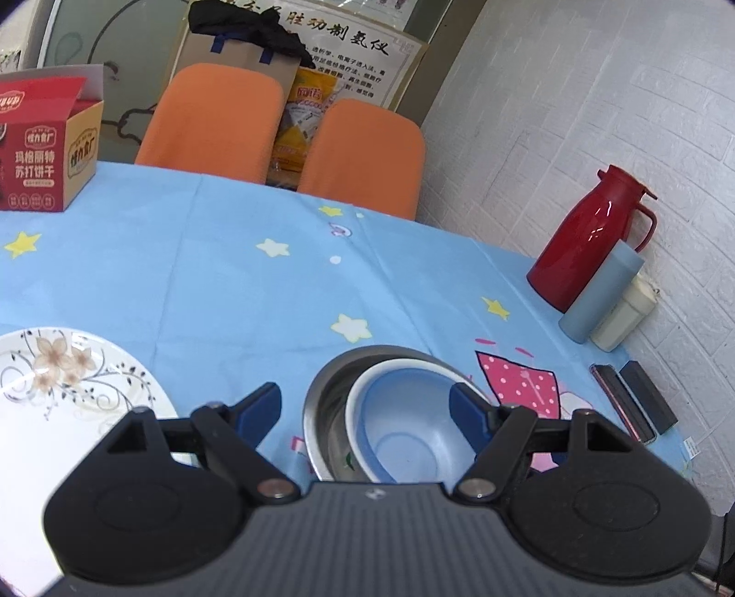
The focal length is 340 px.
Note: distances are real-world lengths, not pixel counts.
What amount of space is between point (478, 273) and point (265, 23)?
107.3cm

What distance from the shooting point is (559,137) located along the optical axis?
0.71m

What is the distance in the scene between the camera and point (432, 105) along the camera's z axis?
126.9 centimetres

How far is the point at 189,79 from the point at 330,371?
88.6 cm

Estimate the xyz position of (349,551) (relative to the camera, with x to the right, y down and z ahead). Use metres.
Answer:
(-0.005, 0.039, 0.044)

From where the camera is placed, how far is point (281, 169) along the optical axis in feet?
3.67

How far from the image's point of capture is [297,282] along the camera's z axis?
33.4 centimetres

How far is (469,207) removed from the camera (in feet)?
3.32

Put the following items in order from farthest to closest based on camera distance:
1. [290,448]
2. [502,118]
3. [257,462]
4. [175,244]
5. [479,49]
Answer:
[479,49] → [502,118] → [175,244] → [290,448] → [257,462]

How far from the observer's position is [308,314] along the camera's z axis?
0.30 metres

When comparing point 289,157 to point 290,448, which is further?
point 289,157

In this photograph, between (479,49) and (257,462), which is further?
(479,49)

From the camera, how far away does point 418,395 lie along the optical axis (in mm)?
238

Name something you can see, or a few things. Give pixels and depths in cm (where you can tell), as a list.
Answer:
- steel bowl (321, 404): 17.8 cm
- white floral plate (69, 381)
- black block (648, 399): 41.8 cm
- red biscuit box (46, 152)
- blue plastic bowl (404, 427): 24.3 cm

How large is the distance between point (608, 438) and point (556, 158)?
0.85 m

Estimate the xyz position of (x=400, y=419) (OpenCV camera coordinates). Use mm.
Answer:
(15, 84, 241)

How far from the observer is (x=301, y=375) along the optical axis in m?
0.25

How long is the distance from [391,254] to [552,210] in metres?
0.51
